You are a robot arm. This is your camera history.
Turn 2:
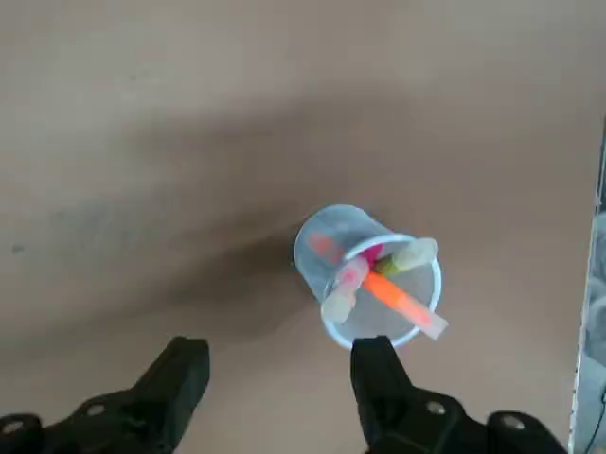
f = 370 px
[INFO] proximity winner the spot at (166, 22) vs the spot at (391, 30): The spot at (166, 22).
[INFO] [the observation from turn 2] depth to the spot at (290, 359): 0.362 metres.
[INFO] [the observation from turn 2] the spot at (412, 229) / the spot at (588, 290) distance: 0.280 metres.
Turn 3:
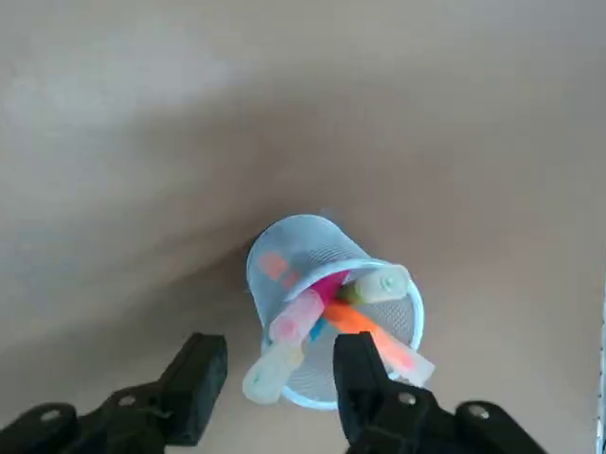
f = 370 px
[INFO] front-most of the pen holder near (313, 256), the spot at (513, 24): The pen holder near (313, 256).
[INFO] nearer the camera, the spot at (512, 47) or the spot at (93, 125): The spot at (93, 125).
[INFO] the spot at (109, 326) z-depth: 0.250 metres.
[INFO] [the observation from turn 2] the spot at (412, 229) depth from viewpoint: 0.354 metres.
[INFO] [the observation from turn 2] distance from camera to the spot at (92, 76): 0.247 metres.
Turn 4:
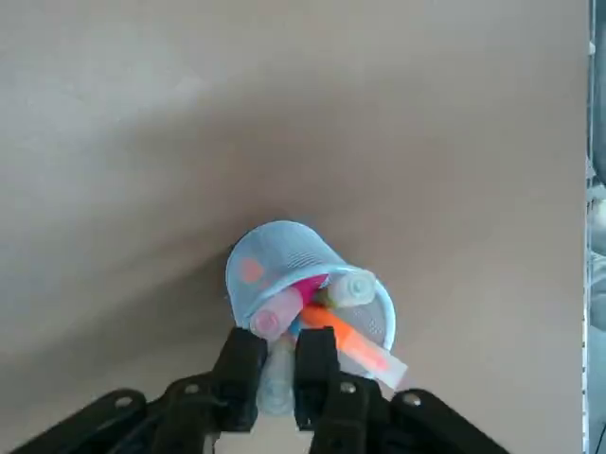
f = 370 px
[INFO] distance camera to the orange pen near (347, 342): 0.210 metres.
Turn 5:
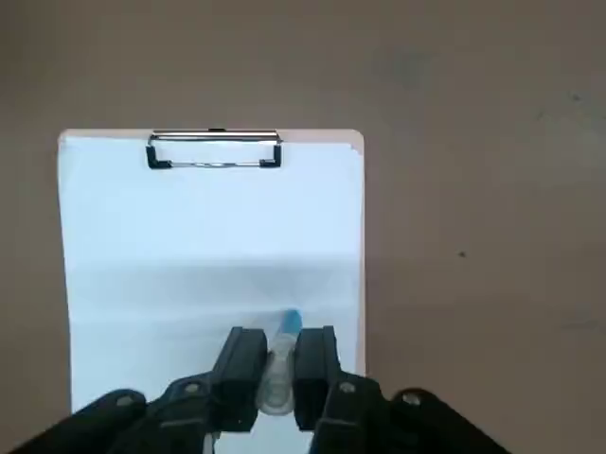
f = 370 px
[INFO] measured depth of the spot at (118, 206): 0.264 metres.
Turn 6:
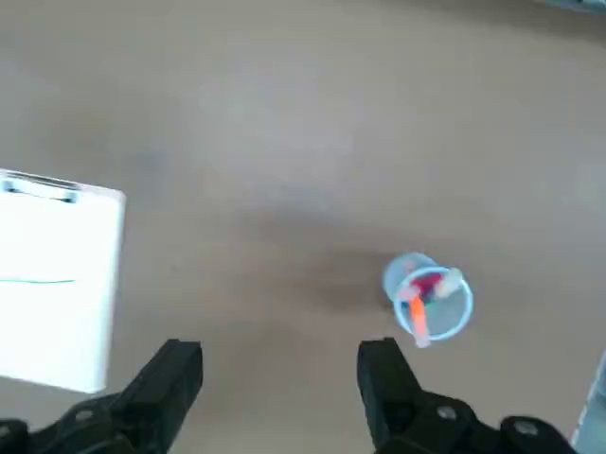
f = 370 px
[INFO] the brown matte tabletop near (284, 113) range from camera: 0.490 metres.
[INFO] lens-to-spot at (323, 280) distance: 0.524 metres.
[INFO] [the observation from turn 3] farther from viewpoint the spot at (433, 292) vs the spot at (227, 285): The spot at (433, 292).
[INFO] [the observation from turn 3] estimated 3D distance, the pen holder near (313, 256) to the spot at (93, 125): 0.148 metres.
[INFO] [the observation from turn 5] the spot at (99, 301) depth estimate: 0.267 metres.
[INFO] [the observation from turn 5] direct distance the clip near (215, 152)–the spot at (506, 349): 0.289 metres.
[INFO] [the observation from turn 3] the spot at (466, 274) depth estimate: 0.327 metres.
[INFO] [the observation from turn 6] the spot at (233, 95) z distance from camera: 0.487 metres.
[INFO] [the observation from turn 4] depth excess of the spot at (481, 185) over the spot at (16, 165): 0.105 metres.
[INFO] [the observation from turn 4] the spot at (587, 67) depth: 0.314 metres.
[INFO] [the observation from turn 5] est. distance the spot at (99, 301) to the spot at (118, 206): 0.071 metres.
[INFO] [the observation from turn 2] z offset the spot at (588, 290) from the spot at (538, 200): 0.068 metres.
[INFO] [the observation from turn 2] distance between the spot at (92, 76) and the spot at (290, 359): 0.290 metres.
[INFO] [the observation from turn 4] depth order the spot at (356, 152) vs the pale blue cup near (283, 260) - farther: The spot at (356, 152).
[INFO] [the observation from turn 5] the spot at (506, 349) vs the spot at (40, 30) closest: The spot at (40, 30).
